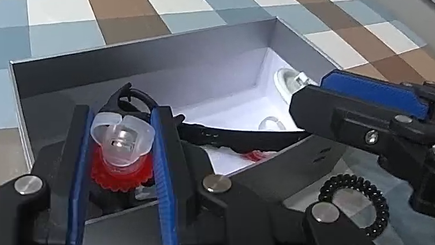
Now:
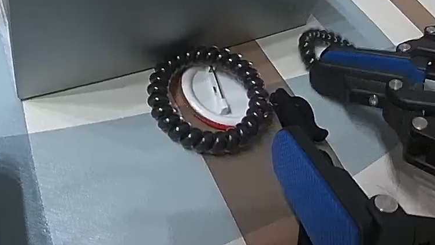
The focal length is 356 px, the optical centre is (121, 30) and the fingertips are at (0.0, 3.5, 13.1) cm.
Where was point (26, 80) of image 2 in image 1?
out of view
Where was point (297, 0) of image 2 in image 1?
[324, 165]
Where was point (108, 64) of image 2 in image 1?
out of view
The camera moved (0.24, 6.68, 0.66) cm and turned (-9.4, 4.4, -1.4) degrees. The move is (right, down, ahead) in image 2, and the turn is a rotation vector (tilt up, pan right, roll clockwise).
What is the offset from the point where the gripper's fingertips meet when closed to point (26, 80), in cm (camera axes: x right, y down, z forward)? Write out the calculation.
Match in image 1: out of view, so can't triangulate
Depth by eye ≈ 13.6 cm
Right of the camera ≈ -3.8 cm
Down from the camera ≈ 2.0 cm
Offset = (right, down, depth) - fingertips = (-3.8, 2.0, 13.6) - (0.0, 3.5, 13.1) = (-3.8, -1.5, 0.5) cm
If I closed now, would that point be between the fingertips? maybe
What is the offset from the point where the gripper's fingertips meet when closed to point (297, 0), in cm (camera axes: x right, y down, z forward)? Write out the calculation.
Match in image 1: (324, 165)
Lens distortion: too large to triangulate
Depth by eye ≈ 18.4 cm
Right of the camera ≈ 9.9 cm
Down from the camera ≈ -1.7 cm
Offset = (right, down, depth) - fingertips = (9.9, -1.7, 18.4) - (0.0, 3.5, 13.1) = (9.9, -5.2, 5.3) cm
If I closed now, would that point be between the fingertips? no
